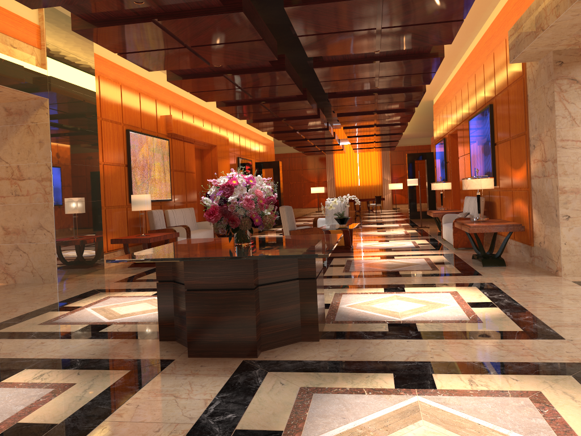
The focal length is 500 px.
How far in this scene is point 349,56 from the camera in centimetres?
829

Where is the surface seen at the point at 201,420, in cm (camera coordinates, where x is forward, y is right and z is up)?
(261, -46, -116)

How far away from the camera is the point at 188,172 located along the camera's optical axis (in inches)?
520

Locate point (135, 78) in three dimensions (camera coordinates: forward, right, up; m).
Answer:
(10.49, -3.23, 2.49)

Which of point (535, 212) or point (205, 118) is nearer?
point (535, 212)

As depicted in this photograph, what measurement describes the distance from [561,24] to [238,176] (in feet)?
12.0

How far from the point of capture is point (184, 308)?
3923 mm

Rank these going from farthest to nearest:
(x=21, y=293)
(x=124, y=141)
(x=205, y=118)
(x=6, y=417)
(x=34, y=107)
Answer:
(x=205, y=118), (x=124, y=141), (x=34, y=107), (x=21, y=293), (x=6, y=417)

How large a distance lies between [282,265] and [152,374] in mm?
1190

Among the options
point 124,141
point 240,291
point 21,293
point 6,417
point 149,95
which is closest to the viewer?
point 6,417

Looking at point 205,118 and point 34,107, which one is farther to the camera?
point 205,118

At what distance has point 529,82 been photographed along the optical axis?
6985mm

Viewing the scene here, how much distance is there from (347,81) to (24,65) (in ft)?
18.1

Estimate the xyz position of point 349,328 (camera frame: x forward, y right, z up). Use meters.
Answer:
(4.24, 0.50, -1.10)

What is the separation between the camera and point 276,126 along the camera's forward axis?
613 inches

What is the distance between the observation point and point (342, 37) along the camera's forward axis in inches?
273

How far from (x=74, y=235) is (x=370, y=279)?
4706 millimetres

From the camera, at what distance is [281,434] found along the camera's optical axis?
242 cm

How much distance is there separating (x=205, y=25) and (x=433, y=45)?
345cm

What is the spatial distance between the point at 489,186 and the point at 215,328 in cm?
528

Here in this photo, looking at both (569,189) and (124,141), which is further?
(124,141)

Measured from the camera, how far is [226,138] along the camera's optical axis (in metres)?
16.3

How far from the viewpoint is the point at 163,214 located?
10456mm
